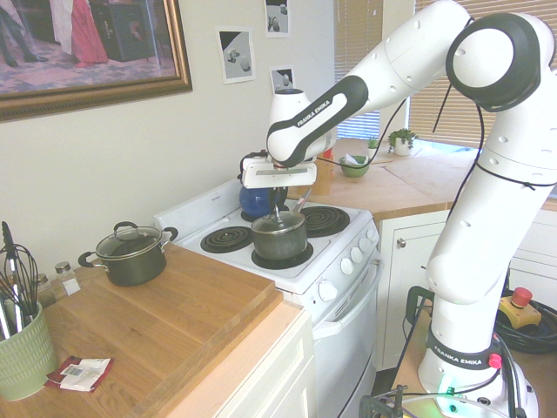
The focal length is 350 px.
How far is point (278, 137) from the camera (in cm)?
71.6
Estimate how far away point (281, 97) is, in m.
0.789
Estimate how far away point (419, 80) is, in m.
0.578
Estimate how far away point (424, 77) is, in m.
0.573
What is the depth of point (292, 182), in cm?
93.7
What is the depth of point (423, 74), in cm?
56.7
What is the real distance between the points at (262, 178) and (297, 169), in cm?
9.6
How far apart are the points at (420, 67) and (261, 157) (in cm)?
43.6
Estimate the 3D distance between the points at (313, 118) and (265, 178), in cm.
28.1
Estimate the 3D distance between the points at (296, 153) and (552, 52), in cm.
42.5
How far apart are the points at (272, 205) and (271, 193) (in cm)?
3.8
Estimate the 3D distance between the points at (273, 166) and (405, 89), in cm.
38.5
